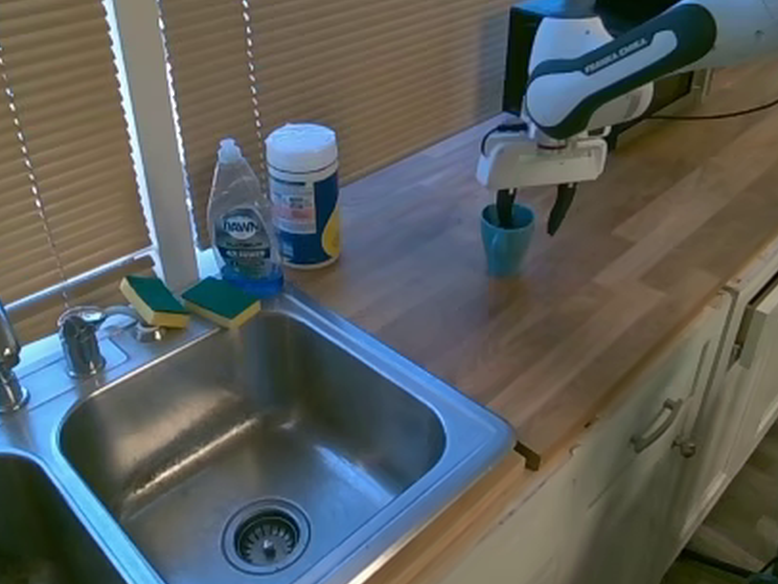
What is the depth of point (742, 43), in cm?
78.7
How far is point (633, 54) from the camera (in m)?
0.843
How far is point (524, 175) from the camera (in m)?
1.118
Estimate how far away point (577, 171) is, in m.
1.145
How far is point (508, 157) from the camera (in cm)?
109.7
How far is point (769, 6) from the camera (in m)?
0.758
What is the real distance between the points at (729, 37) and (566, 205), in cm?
43.2
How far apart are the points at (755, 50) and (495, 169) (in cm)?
38.8
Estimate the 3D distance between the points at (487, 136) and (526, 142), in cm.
5.7
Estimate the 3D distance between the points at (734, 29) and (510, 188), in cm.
41.2
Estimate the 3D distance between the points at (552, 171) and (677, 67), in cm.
32.8
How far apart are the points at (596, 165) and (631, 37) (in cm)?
33.5
